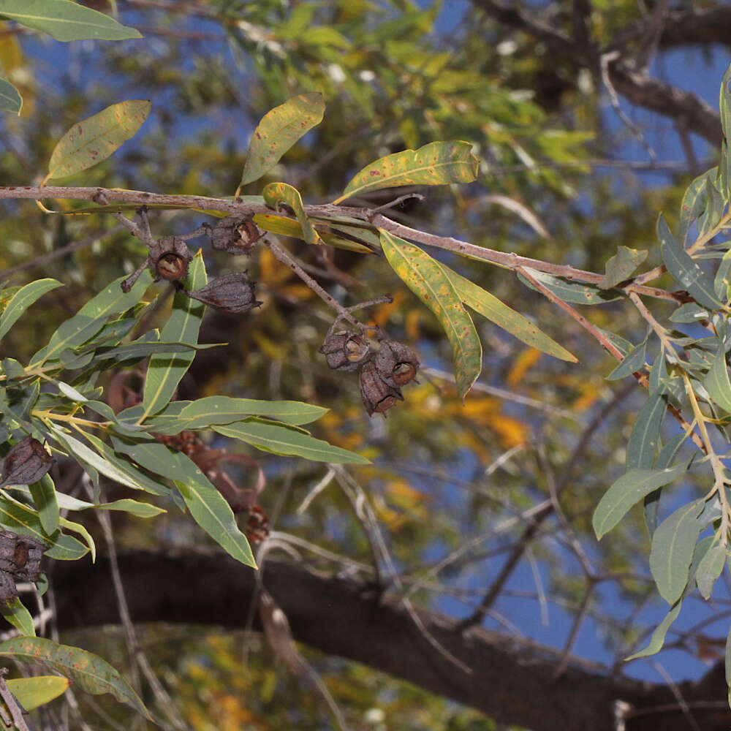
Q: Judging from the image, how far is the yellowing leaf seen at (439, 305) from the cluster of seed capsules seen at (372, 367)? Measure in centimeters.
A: 3.1 cm.
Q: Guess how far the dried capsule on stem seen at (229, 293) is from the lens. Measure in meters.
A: 0.454 m.
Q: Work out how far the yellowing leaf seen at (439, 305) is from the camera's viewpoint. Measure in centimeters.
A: 46.7 cm.
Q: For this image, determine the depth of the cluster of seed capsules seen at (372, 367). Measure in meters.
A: 0.464 m.
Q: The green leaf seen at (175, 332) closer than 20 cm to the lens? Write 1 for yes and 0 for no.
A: 0
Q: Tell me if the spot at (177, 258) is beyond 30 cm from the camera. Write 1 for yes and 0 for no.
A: 1
